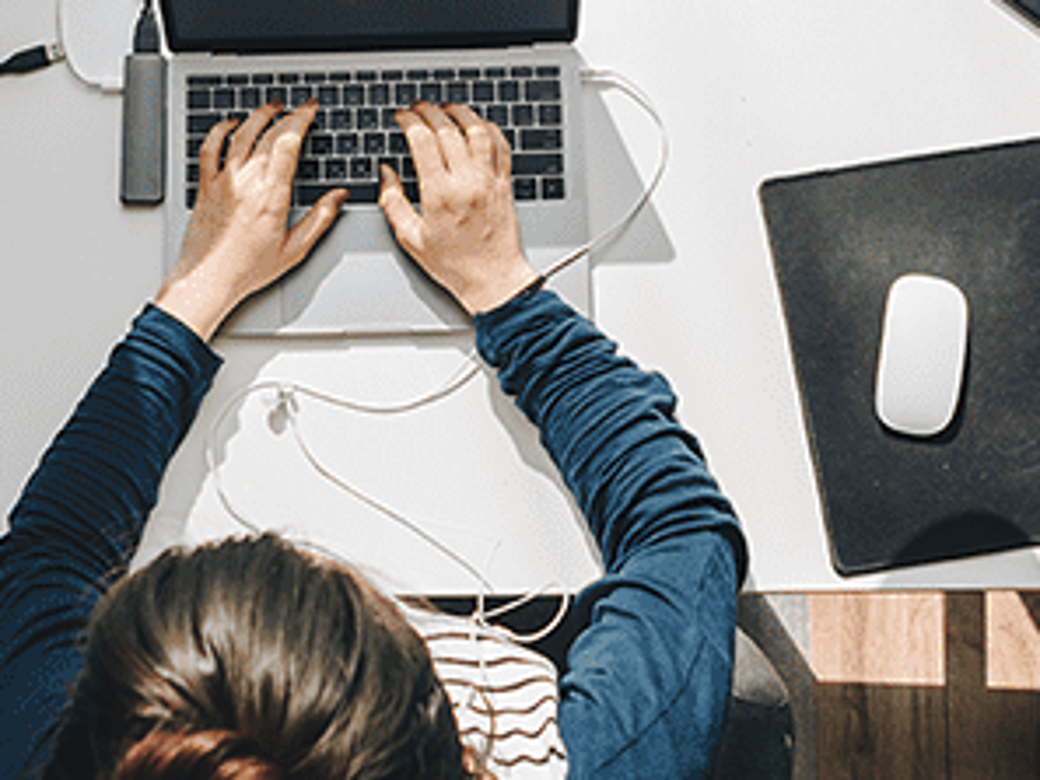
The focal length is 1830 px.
From the viewpoint of this photo, the white cable at (425,400) is 1.29 meters away.
The distance from the camera to the sweater sleeve at (639,592) is 1.18 meters.
The range from the camera to the laptop at (376,47) is 1.33 meters.
The Euclidean distance from the sweater sleeve at (639,592) to the white cable at (425,400) measures 0.21 meters.
Straight-line distance, the spot at pixel (47,78) to the laptop at (376,47): 0.25 meters.
In camera coordinates, the spot at pixel (36,246) has a depth of 1.32 meters.
